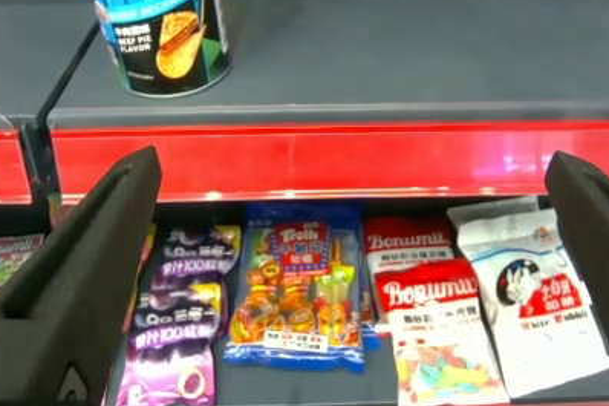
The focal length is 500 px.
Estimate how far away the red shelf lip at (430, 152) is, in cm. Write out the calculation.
Actual span ≈ 3.9 cm
Edges: (430, 123), (431, 195)
Span in pixels = √((431 - 430)² + (195 - 123)²) = 72 px
Distance = focal length × actual span / span in pixels = 500 × 3.9 / 72 = 27.1 cm
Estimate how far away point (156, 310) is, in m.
0.638
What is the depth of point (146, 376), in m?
0.578
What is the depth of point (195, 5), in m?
0.249
